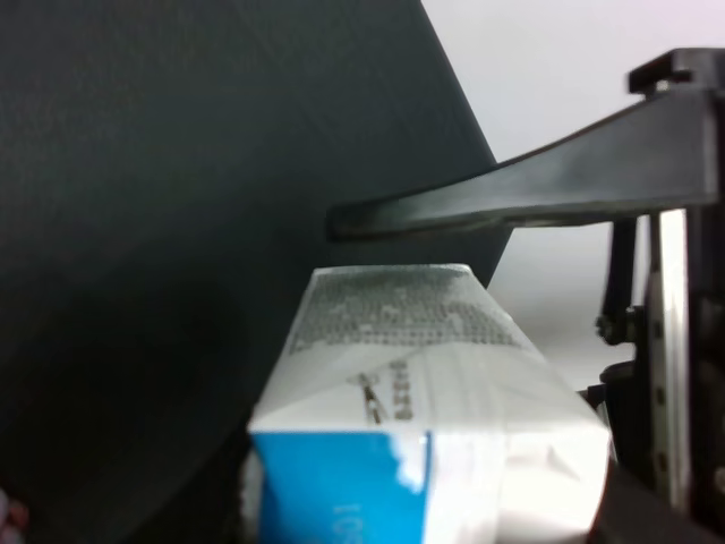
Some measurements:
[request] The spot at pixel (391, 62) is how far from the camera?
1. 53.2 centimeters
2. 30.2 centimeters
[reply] 1
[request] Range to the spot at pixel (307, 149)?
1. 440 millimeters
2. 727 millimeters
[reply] 1
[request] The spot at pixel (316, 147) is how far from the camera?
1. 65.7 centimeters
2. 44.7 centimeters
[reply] 2
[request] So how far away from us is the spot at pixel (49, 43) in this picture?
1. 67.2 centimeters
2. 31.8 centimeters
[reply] 2
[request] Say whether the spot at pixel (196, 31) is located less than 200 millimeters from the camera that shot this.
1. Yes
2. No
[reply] 2
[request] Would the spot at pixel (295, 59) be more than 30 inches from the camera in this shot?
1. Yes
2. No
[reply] 2
